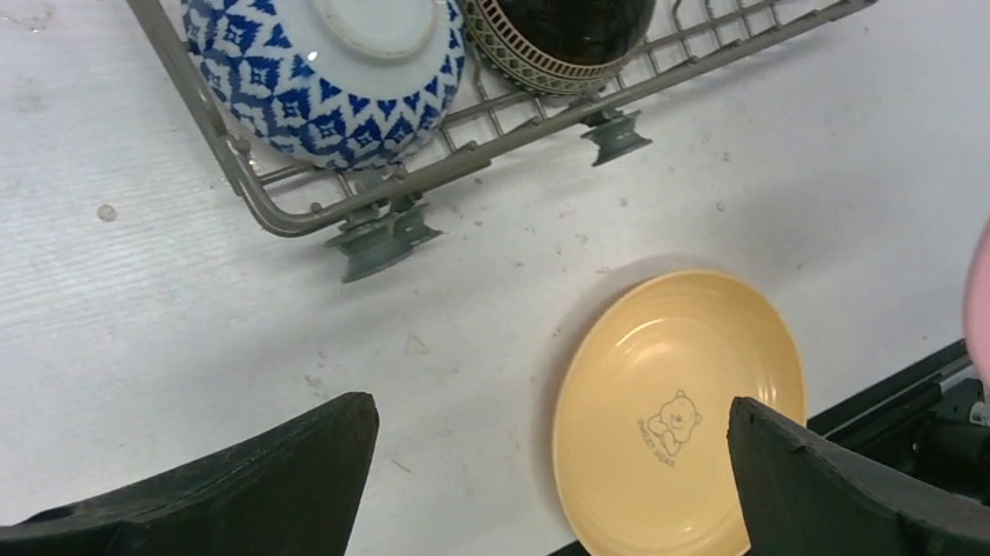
- Would you say the small bear drawing or the blue-white bowl at (x=332, y=72) is closer to the gripper's fingertips?
= blue-white bowl
- Based on this photo, does the end effector appear right of the tan plate at (x=685, y=348)? Answer yes or no.
= no
- In the displayed image, does the tan plate at (x=685, y=348) lie down or up relative to the blue-white bowl at (x=332, y=72)?
= down
- Would the gripper's fingertips pass the tan plate at (x=685, y=348) on a forward move of 8 cm? Answer yes or no.
= no
